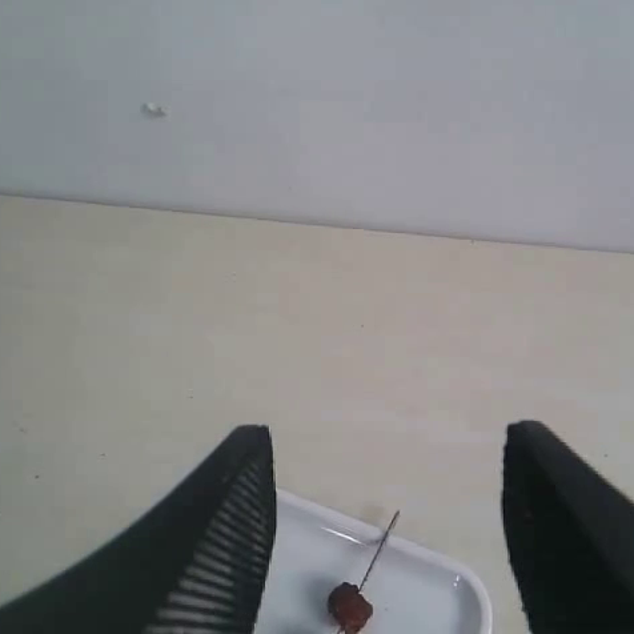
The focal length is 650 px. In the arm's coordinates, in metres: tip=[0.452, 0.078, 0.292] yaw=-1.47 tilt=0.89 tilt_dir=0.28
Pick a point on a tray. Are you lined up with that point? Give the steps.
Tray: pixel (418, 590)
Going straight down, the gripper lands at: (490, 607)
Error right in the image ≈ -0.043 m
Error up in the image ≈ 0.009 m
Image right, in the arm's axes = (cos(yaw), sin(yaw)) = (cos(-1.47), sin(-1.47)) = (0.101, -0.995)
Image up, in the arm's axes = (-sin(yaw), cos(yaw)) = (0.995, 0.101)
Move = error right × image right + error up × image up = -0.043 × (0.101, -0.995) + 0.009 × (0.995, 0.101) = (0.005, 0.044) m
New position = tip + move = (0.452, 0.078) + (0.005, 0.044) = (0.457, 0.122) m
Length of the move = √(0.005² + 0.044²) = 0.044 m
Lined up (within 0.02 m)? 0.044 ≥ 0.02, so no
